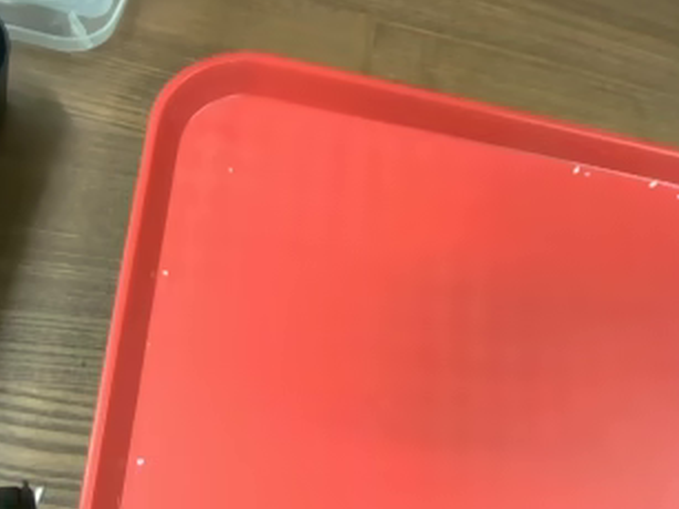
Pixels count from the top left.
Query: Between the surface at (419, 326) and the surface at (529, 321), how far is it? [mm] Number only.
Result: 57
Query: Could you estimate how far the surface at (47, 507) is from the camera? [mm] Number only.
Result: 266
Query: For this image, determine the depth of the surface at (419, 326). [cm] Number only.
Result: 32.5
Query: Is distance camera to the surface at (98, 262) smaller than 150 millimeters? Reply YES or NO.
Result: NO
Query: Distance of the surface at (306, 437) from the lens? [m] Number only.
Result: 0.294
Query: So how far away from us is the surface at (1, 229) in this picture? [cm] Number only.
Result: 29.9
